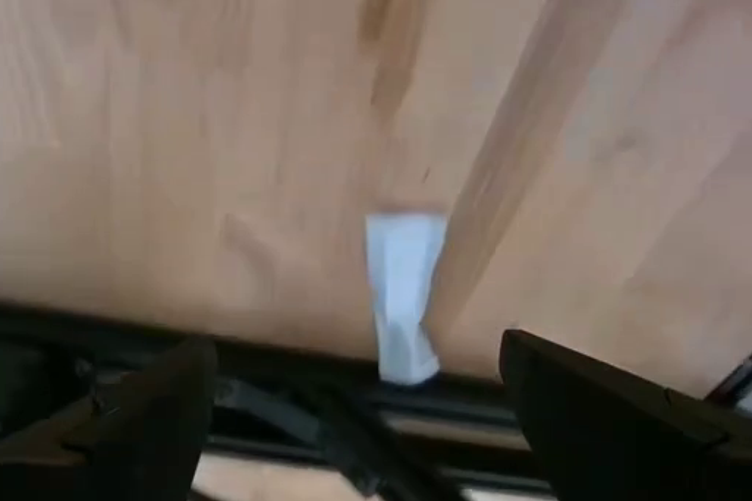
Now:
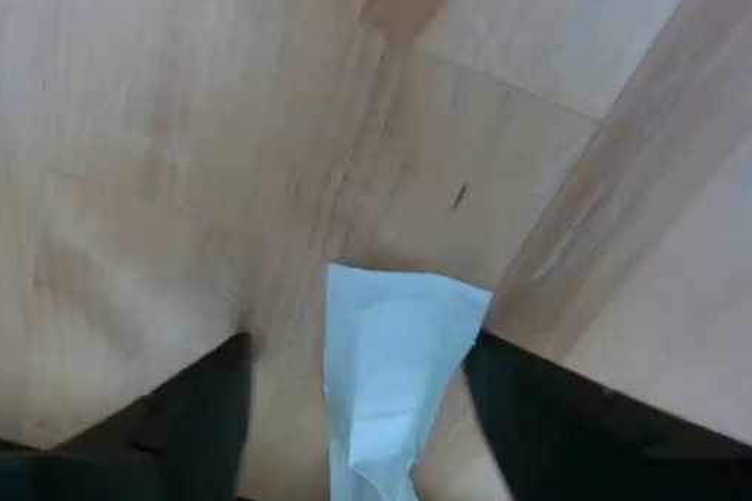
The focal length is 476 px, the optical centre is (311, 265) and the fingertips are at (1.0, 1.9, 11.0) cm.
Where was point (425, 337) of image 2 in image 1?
[419, 243]
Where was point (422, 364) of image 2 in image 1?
[418, 261]
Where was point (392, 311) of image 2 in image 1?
[399, 235]
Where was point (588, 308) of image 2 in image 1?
[499, 228]
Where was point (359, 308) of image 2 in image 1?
[384, 231]
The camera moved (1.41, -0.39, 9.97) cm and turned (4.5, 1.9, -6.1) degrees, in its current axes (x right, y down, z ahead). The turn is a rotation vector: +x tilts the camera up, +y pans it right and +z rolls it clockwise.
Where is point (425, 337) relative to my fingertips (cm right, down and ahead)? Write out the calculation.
Same point in image 1: (419, 243)
Lens distortion: small
Corrected for the turn = (419, 243) rotated by (-4.5, -1.9, 6.1) degrees = (402, 291)
Shift in y = 291 - 337 = -46 px
Pixels from centre = 291 - 265 = 26 px
Depth = (focal length · move down - pixels from centre · move ahead) / shift = (476 · (-0.39) - 26 · 9.97) / (-46) = (-185.64 - 259.22) / (-46) = -444.86 / (-46) = 9.7 cm
Right of the camera = (x - centre x) · depth / focal length = (425 - 311) · 9.7 / 476 = 2.3 cm
Down from the camera = (y - centre y) · depth / focal length = (337 - 265) · 9.7 / 476 = 1.5 cm
Offset = (right, down, depth) - fingertips = (2.3, 1.5, 9.7) - (1.0, 1.9, 11.0) = (1.3, -0.4, -1.3) cm
Is that point where the fingertips would close? yes
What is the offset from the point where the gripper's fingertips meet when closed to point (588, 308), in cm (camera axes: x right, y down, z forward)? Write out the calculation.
Same point in image 1: (499, 228)
Lens distortion: small
Corrected for the turn = (499, 228) rotated by (-4.5, -1.9, 6.1) degrees = (482, 285)
Shift in x = 482 - 588 = -106 px
Pixels from centre = 482 - 311 = 171 px
Depth = (focal length · move right - pixels from centre · move ahead) / shift = (476 · 1.41 - 171 · 9.97) / (-106) = (671.16 - 1704.87) / (-106) = -1033.71 / (-106) = 9.8 cm
Right of the camera = (x - centre x) · depth / focal length = (588 - 311) · 9.8 / 476 = 5.7 cm
Down from the camera = (y - centre y) · depth / focal length = (308 - 265) · 9.8 / 476 = 0.9 cm
Offset = (right, down, depth) - fingertips = (5.7, 0.9, 9.8) - (1.0, 1.9, 11.0) = (4.7, -1.0, -1.2) cm
Is that point where the fingertips would close? maybe
